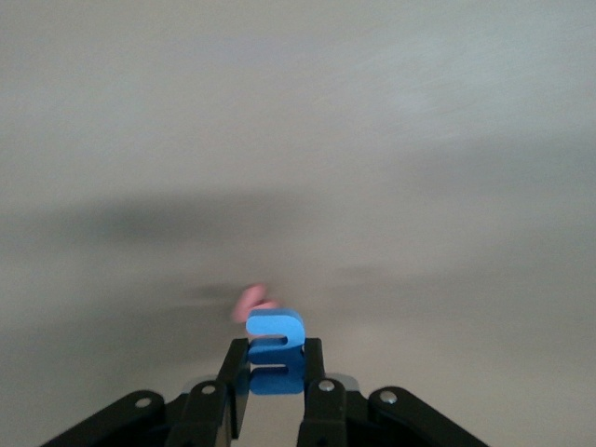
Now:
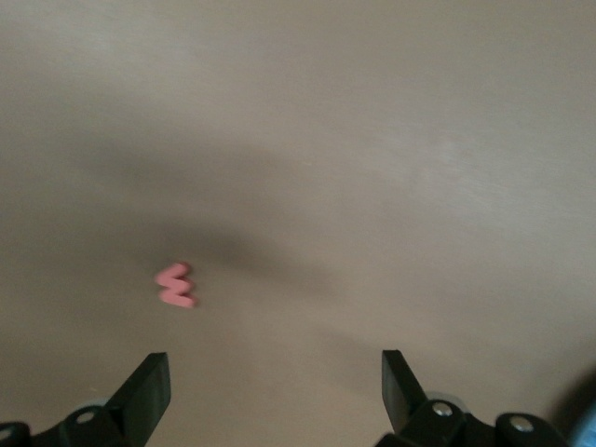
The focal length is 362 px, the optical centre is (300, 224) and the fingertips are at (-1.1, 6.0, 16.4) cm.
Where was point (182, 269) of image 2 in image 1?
[259, 289]
